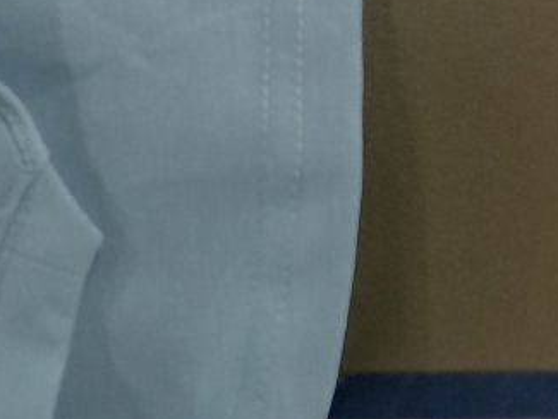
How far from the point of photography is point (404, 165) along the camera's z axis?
0.163 m

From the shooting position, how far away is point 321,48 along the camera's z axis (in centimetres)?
15.7

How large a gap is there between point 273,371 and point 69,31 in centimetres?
7.7

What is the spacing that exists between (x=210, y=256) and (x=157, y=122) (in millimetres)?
28

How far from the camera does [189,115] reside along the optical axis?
0.495 ft

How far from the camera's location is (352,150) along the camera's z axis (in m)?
0.156

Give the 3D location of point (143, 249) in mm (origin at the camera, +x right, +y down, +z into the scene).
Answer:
(-26, 8, 154)

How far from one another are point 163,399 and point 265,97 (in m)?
0.062

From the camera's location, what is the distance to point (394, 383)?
16.5 cm

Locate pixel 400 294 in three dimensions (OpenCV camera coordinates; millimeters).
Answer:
(24, 17, 165)

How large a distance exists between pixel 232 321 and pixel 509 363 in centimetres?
5.6

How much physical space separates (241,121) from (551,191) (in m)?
0.064

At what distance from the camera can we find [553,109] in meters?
0.165

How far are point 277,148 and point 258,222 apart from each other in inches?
0.58

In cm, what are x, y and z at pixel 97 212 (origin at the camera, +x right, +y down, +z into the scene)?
(-3.5, 0.1, 15.2)

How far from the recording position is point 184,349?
0.156 meters

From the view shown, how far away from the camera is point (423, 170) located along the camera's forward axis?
0.536 feet

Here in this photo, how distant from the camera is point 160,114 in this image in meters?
0.151
